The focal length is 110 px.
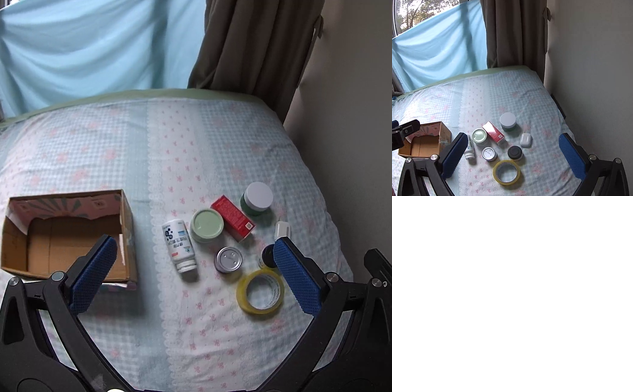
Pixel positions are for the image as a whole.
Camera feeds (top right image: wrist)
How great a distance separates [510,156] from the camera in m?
0.336

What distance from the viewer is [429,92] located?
0.686m

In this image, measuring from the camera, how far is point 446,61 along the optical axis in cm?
89.8

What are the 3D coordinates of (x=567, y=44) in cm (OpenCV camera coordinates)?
(33.4, -33.0, 53.9)

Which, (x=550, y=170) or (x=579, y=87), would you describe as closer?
(x=550, y=170)

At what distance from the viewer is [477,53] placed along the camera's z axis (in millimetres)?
940

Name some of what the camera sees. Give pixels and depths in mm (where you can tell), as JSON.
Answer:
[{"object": "white bottle", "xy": [470, 148]}, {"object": "wall", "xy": [600, 71], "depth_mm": 352}, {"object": "pale green jar", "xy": [479, 136], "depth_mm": 402}, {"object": "white earbud case", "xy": [525, 139], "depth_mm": 402}, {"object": "black-lidded jar", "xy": [514, 152], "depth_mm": 342}, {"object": "silver tin", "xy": [489, 153], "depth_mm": 354}]

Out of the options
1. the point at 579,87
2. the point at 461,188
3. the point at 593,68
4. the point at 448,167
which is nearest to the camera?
the point at 448,167

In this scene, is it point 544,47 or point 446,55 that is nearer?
point 544,47

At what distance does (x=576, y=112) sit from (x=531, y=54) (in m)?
0.587

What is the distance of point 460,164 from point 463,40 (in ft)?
3.160

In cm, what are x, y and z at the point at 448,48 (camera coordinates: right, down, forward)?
(-60.7, -48.0, 82.0)

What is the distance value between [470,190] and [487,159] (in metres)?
0.155

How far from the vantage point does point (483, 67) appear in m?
1.057

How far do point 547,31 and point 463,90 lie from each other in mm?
758

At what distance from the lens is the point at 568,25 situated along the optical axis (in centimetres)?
46.0

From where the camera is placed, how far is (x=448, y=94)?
651mm

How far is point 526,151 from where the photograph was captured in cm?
38.2
